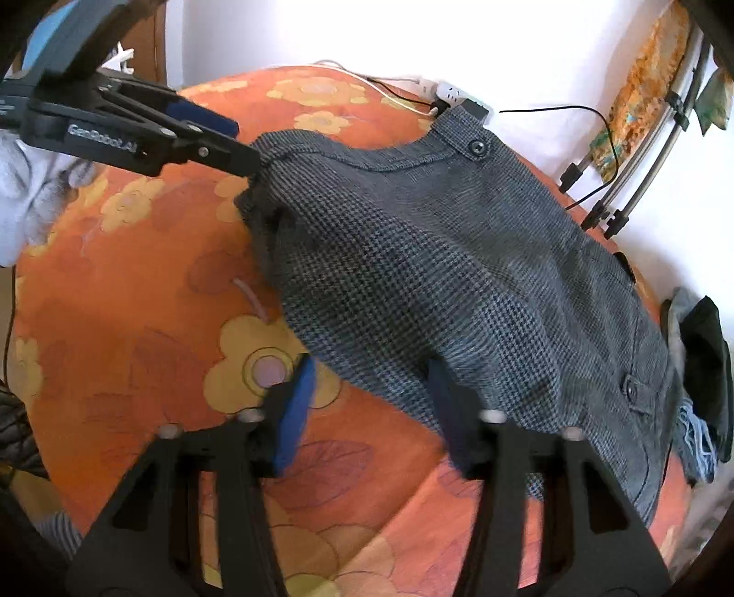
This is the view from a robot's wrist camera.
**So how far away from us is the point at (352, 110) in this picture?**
0.322 meters

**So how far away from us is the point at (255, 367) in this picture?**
0.134 meters

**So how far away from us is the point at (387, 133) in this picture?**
0.299 meters

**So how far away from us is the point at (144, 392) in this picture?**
0.110 meters

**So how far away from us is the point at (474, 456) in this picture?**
0.062 meters

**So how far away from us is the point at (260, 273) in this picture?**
0.161 meters

